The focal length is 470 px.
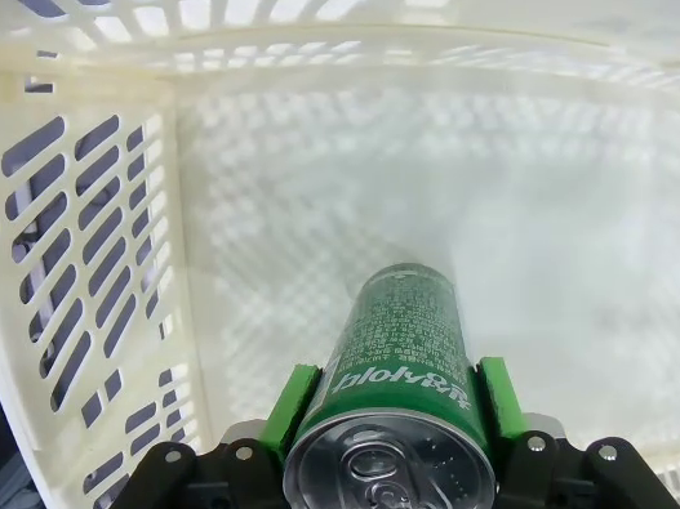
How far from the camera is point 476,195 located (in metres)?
0.21

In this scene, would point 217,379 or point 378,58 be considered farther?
point 217,379

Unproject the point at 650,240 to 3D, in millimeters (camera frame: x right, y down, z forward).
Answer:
(165, -7, 211)

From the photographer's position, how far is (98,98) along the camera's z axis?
5.59 inches

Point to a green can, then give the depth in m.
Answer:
[396,348], 0.125 m

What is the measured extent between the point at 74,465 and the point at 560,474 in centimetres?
14.1

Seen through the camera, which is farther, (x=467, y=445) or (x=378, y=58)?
(x=378, y=58)

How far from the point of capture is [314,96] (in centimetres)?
20.1

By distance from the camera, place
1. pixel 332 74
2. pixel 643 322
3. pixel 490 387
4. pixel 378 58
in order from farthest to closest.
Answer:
pixel 643 322
pixel 332 74
pixel 378 58
pixel 490 387

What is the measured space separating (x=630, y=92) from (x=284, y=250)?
18.9cm

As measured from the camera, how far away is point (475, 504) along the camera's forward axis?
3.77 inches

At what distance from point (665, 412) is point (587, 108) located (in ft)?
0.66

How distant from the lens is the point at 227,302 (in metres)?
0.23

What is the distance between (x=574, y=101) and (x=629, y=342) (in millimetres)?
138

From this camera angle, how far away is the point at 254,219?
219 millimetres

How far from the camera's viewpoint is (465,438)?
93mm

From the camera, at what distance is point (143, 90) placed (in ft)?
0.57

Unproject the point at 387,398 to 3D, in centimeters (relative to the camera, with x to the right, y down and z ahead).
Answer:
(1.0, 3.2, 10.0)
